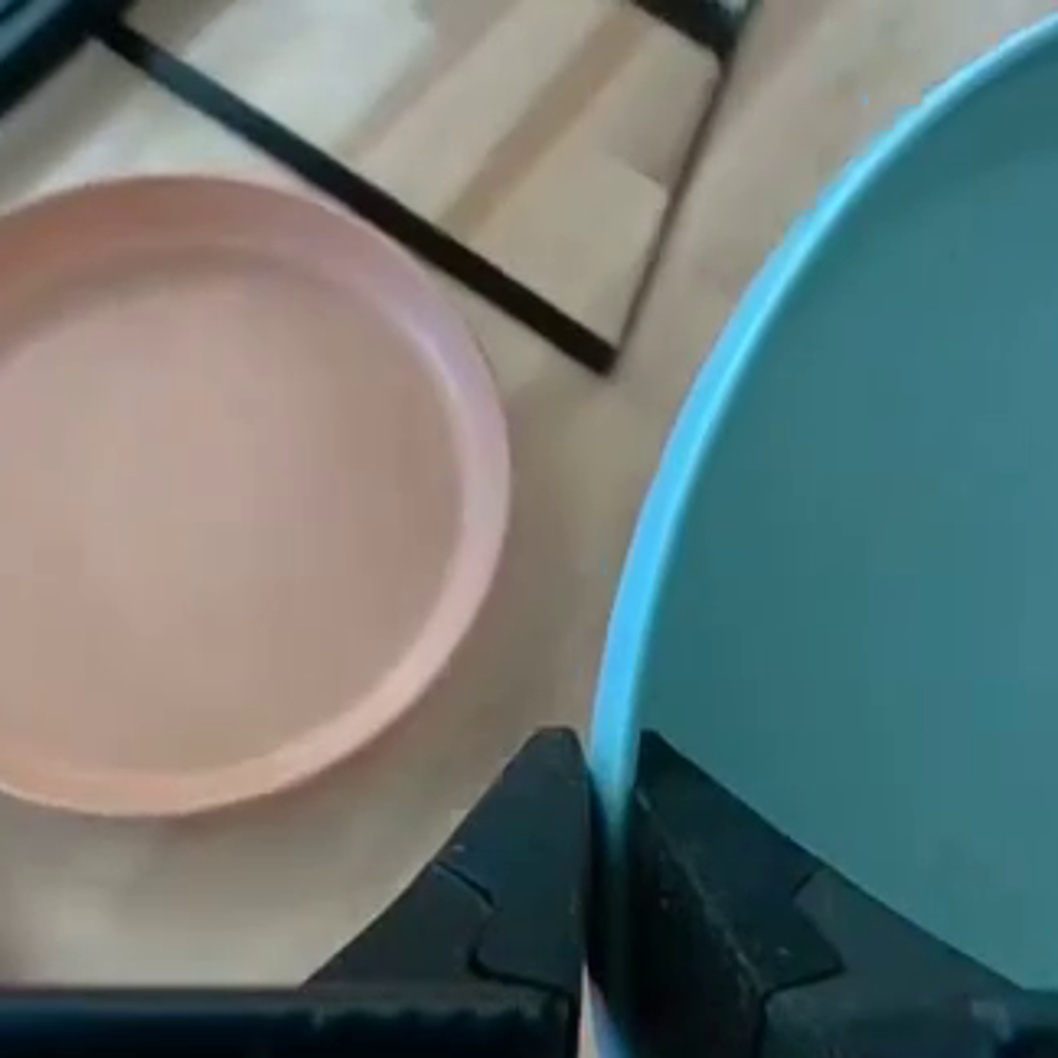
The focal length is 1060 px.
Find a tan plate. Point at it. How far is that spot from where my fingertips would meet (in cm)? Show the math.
Where the fingertips would meet: pixel (607, 782), depth ~ 11.0 cm
Tan plate: pixel (158, 468), depth ~ 30.5 cm
Forward = object depth - fingertip depth = 30.5 - 11.0 = 19.5 cm
Right of the fingertips ~ -11.2 cm
Down from the fingertips ~ -5.6 cm
Total distance = sqrt(forward**2 + right**2 + down**2) = sqrt(19.5**2 + (-11.2)**2 + (-5.6)**2) = 23.2 cm
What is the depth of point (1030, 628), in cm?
13.7
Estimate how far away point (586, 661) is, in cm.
30.4
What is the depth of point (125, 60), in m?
0.347
